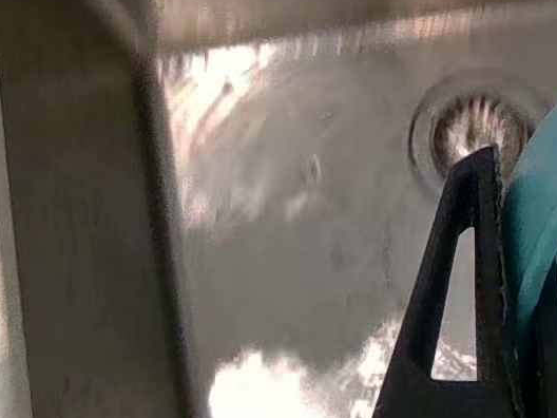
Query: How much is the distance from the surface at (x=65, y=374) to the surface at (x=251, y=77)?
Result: Around 0.274 m, point to point.
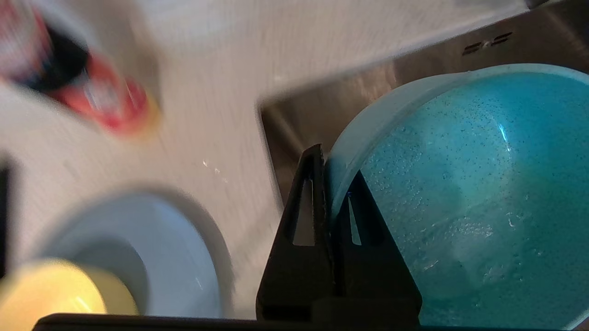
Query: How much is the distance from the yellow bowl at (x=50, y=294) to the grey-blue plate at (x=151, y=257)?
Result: Around 0.082 m, point to point.
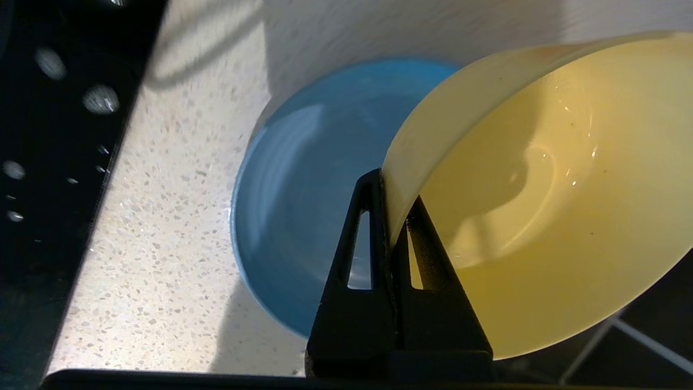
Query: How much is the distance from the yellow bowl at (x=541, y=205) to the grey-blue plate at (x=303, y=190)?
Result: Around 0.137 m, point to point.
